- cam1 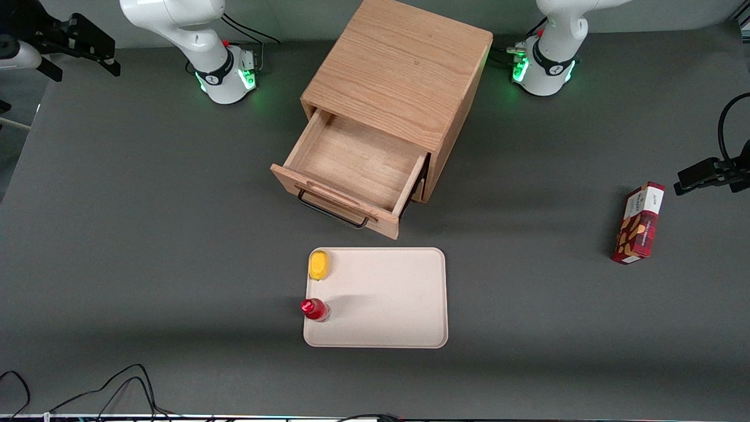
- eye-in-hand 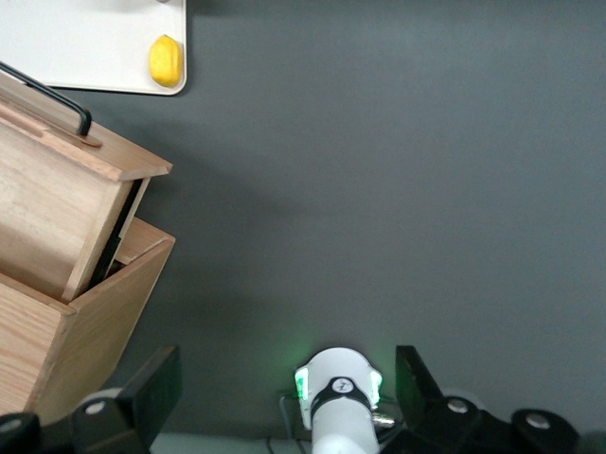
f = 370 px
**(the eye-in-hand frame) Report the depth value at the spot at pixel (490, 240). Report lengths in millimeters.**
The spot at pixel (490, 240) lies at roughly 738 millimetres from the camera.

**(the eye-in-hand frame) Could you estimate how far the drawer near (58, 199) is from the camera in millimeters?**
The distance between the lens and the drawer near (58, 199) is 443 millimetres.

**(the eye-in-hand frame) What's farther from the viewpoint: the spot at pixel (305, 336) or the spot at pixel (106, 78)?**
As for the spot at pixel (305, 336) and the spot at pixel (106, 78), the farther away is the spot at pixel (305, 336).

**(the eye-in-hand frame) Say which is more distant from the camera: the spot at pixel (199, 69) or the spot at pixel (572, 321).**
Between the spot at pixel (199, 69) and the spot at pixel (572, 321), the one lying at greater depth is the spot at pixel (572, 321).

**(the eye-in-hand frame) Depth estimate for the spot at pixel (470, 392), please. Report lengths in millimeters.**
Relative to the camera, the spot at pixel (470, 392) sits at a depth of 834 millimetres.

